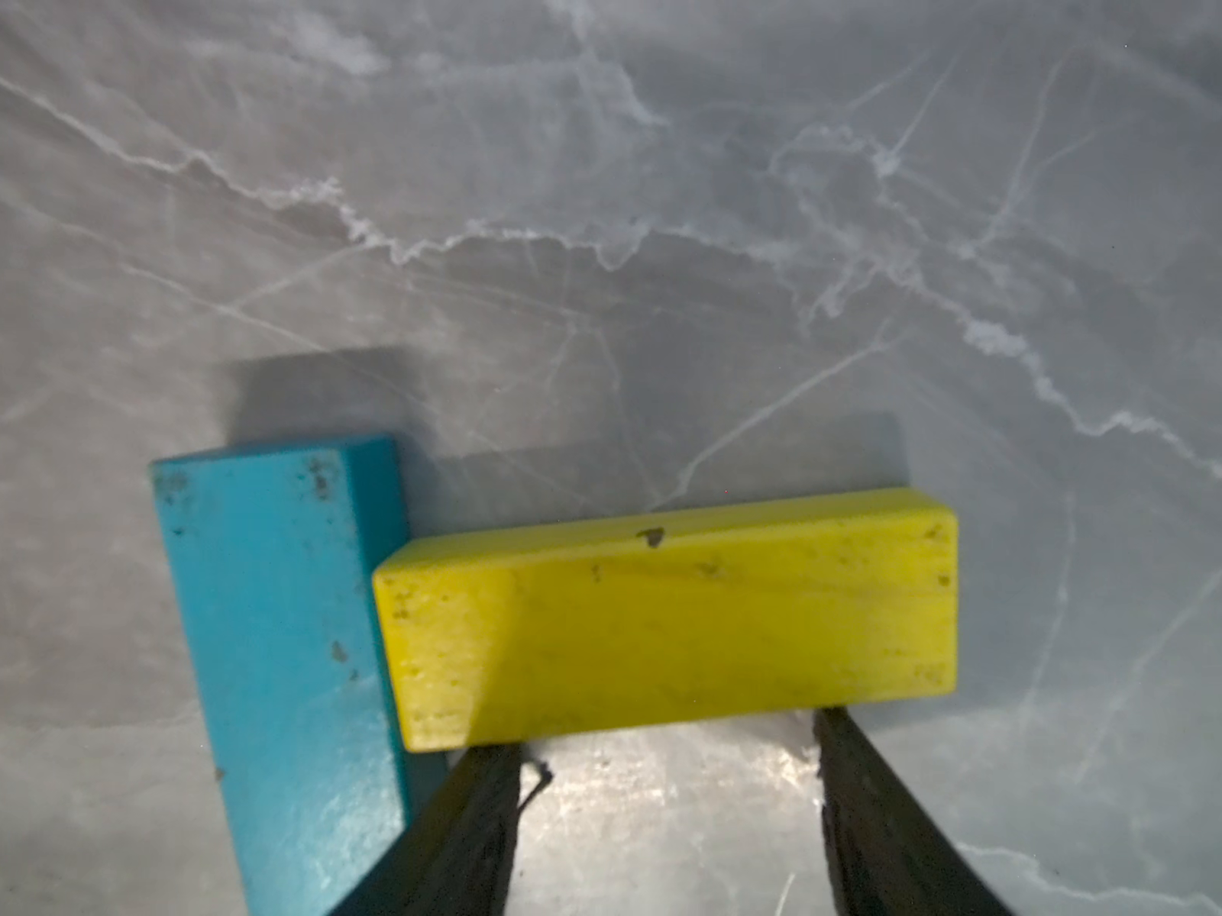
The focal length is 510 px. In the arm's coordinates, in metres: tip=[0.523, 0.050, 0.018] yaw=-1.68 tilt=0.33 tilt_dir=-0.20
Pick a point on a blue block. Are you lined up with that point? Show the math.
Blue block: pixel (273, 620)
Spot straight below the gripper: (675, 725)
Error right in the image ≈ -0.062 m
Error up in the image ≈ 0.026 m
Image right, in the arm's axes = (cos(yaw), sin(yaw)) = (cos(-1.68), sin(-1.68)) = (-0.109, -0.994)
Image up, in the arm's axes = (-sin(yaw), cos(yaw)) = (0.994, -0.109)
Move = error right × image right + error up × image up = -0.062 × (-0.109, -0.994) + 0.026 × (0.994, -0.109) = (0.033, 0.059) m
Target = tip + move = (0.523, 0.050) + (0.033, 0.059) = (0.556, 0.109) m
Length of the move = √(0.033² + 0.059²) = 0.068 m
Lined up (within 0.02 m)? 0.068 ≥ 0.02, so no
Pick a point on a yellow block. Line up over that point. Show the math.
Yellow block: pixel (670, 620)
Spot straight below the gripper: (675, 725)
Error right in the image ≈ -0.002 m
Error up in the image ≈ 0.027 m
Image right, in the arm's axes = (cos(yaw), sin(yaw)) = (cos(-1.68), sin(-1.68)) = (-0.109, -0.994)
Image up, in the arm's axes = (-sin(yaw), cos(yaw)) = (0.994, -0.109)
Move = error right × image right + error up × image up = -0.002 × (-0.109, -0.994) + 0.027 × (0.994, -0.109) = (0.027, -0.001) m
Target = tip + move = (0.523, 0.050) + (0.027, -0.001) = (0.550, 0.049) m
Length of the move = √(0.027² + (-0.001)²) = 0.027 m
Already lined up (within 0.02 m)? 0.027 ≥ 0.02, so no
